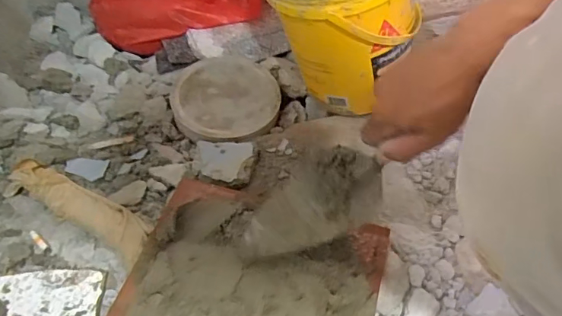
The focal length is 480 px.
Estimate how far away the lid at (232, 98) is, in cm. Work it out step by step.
Endpoints: (169, 98), (281, 97)
True span: about 16.1 cm
Span in the image = sqrt((281 - 169)^2 + (98 - 97)^2) = 112 px
Distance from the camera = focal length * true span / span in the image = 480 * 16.1 / 112 = 69.0 cm
